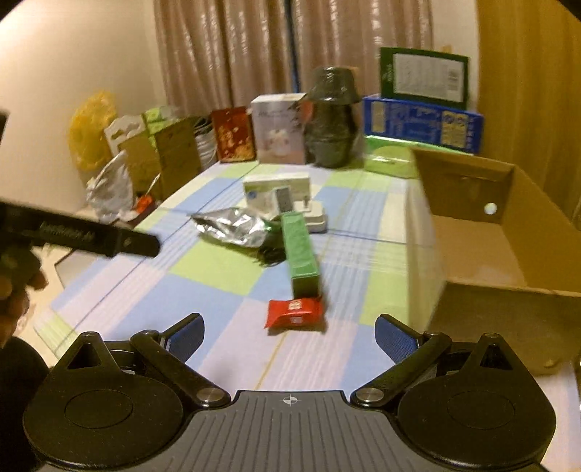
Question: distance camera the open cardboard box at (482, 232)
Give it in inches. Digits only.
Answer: 15.5

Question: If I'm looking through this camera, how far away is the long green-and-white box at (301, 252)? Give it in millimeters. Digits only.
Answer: 307

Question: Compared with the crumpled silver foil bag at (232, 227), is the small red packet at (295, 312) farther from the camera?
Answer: no

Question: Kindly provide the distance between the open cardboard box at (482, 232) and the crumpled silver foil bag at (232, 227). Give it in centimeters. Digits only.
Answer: 43.4

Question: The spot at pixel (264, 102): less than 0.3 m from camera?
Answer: no

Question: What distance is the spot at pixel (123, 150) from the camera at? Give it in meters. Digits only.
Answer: 0.999

